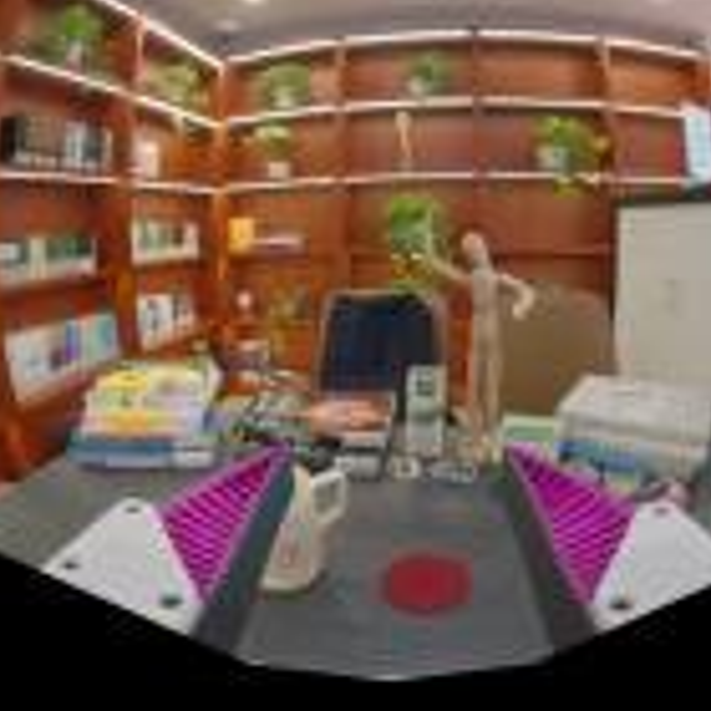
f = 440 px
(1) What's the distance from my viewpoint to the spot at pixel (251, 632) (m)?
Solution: 0.33
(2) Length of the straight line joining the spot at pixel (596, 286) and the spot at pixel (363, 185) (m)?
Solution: 1.52
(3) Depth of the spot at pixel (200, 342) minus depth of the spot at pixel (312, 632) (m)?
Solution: 2.40
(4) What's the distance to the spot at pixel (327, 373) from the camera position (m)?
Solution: 1.26
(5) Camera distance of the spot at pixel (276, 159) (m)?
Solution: 2.47
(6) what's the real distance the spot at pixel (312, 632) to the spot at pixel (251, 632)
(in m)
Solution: 0.05
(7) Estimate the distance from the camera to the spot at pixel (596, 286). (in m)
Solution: 2.32
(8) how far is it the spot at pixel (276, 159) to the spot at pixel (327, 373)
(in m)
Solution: 1.75
